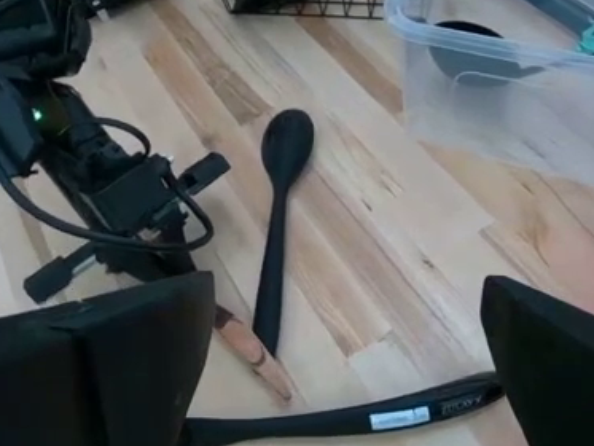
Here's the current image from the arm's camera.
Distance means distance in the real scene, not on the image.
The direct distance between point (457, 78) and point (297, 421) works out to 28.8 centimeters.
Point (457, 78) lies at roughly 40.4 centimeters from the camera.
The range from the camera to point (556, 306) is 8.7 centimeters.
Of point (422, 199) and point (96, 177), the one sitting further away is point (422, 199).
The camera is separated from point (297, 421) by 37.7 centimeters.
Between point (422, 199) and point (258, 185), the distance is 15.6 centimeters.
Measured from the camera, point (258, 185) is 50.2 centimeters away.
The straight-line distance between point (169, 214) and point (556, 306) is 33.0 centimeters.
